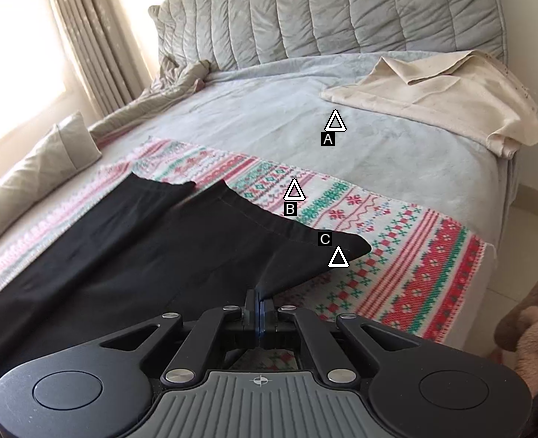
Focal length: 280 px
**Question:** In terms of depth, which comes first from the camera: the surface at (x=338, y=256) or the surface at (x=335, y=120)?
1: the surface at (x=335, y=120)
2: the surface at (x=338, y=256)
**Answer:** 2

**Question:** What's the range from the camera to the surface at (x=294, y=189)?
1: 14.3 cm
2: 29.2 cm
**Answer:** 2

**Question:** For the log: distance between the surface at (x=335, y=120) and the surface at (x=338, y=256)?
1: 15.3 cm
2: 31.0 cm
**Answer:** 2

